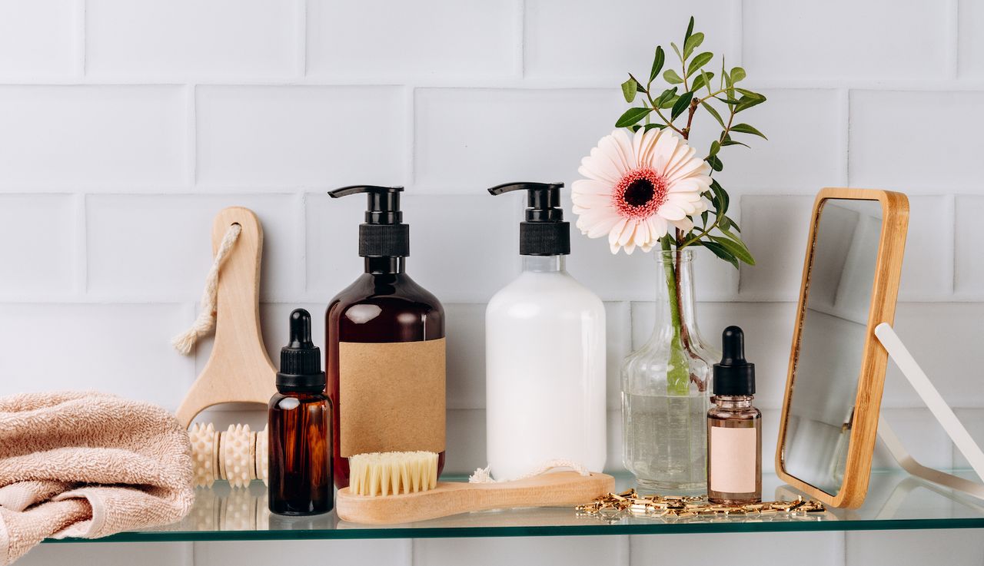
how wide would u say the amber pump bottle at (383, 345) is
Report lengths in inches. 3.0
Longest side of the clear glass vase — how long? Report lengths in inches. 6.4
width of the clear glass vase? Report lengths in inches. 2.3
